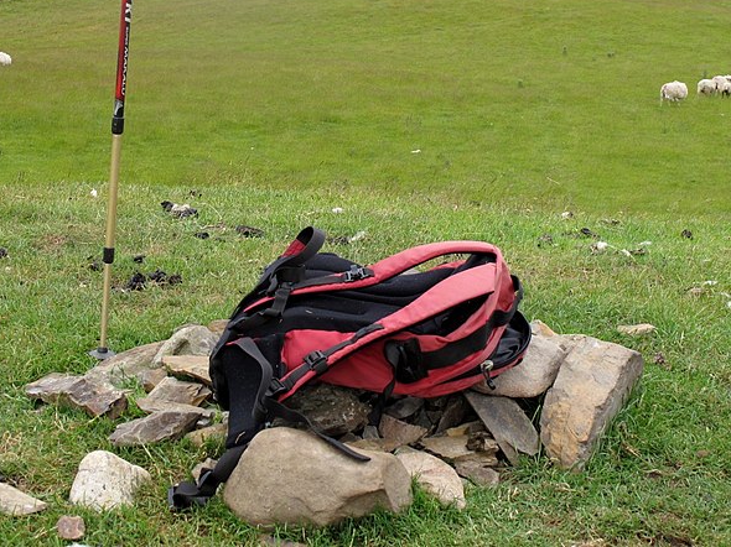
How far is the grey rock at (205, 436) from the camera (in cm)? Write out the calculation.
Opposite edges: (185, 439), (226, 425)
Actual span ≈ 25.3 cm
Span in pixels = √((226 - 185)² + (439 - 425)²) = 43 px
Focal length ≈ 900 px
Depth = focal length · actual span / span in pixels = 900 · 25.3 / 43 = 529.5 cm
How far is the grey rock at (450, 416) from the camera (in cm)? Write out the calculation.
Opposite edges: (463, 394), (442, 433)
Actual span ≈ 27.4 cm
Span in pixels = √((463 - 442)² + (433 - 394)²) = 44 px
Depth = focal length · actual span / span in pixels = 900 · 27.4 / 44 = 560.5 cm
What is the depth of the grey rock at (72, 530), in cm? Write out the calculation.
Opposite edges: (56, 529), (85, 529)
Actual span ≈ 14.2 cm
Span in pixels = 85 - 56 = 29 px
Depth = focal length · actual span / span in pixels = 900 · 14.2 / 29 = 440.7 cm
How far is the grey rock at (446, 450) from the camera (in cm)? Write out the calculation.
Opposite edges: (423, 449), (468, 448)
Actual span ≈ 26.3 cm
Span in pixels = √((468 - 423)² + (449 - 448)²) = 45 px
Depth = focal length · actual span / span in pixels = 900 · 26.3 / 45 = 526.0 cm
